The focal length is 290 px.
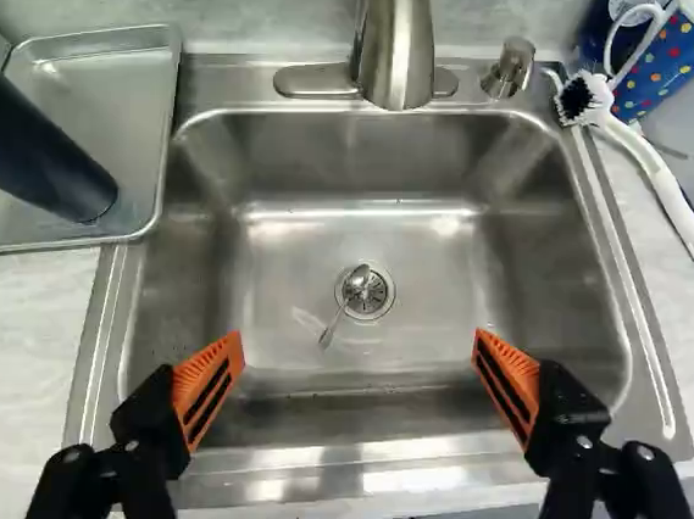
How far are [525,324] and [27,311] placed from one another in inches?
25.28

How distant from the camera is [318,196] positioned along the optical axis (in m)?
0.56

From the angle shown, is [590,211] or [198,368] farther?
[590,211]

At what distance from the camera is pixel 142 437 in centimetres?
10.4

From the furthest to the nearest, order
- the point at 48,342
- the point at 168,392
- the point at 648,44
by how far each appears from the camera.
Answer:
the point at 648,44, the point at 48,342, the point at 168,392

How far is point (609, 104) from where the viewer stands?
0.36m

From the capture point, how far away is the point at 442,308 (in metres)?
0.53

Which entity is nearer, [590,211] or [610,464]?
[610,464]

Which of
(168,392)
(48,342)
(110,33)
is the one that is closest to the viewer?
(168,392)

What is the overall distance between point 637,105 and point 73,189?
2.221ft

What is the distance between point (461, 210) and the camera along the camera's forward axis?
1.949 ft

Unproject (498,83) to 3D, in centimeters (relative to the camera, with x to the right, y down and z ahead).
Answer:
(21.5, -25.1, 41.5)

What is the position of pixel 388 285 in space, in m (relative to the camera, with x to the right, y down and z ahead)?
(0.077, 0.049, 0.542)

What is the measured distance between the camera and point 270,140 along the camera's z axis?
448 mm

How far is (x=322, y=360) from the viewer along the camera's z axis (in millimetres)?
494

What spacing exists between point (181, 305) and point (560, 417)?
1.359 feet

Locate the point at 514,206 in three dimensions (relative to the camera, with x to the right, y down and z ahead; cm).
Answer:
(28.7, -9.1, 49.6)

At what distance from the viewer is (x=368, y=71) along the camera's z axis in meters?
0.19

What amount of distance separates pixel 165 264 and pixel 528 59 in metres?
0.52

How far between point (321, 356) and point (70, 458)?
1.355ft

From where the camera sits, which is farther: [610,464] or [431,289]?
[431,289]

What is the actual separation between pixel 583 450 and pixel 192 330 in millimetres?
436

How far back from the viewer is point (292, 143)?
45.4 cm
